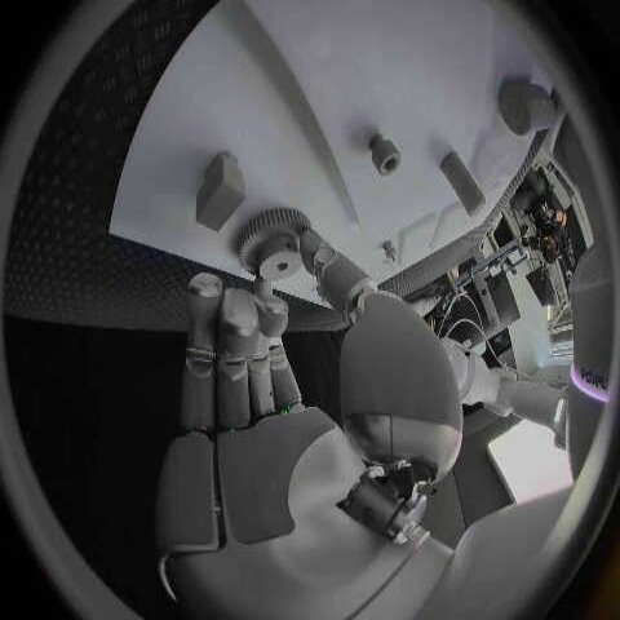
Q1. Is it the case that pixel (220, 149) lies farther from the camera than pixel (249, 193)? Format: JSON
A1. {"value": false}

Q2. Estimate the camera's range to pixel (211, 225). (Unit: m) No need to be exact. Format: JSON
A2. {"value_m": 0.07}

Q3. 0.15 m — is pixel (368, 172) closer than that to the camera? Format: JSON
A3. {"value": true}

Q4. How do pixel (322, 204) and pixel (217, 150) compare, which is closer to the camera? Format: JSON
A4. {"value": "pixel (217, 150)"}

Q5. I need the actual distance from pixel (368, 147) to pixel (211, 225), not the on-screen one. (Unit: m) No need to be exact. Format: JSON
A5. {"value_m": 0.08}

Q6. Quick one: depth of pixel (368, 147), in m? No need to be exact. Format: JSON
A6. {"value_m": 0.07}

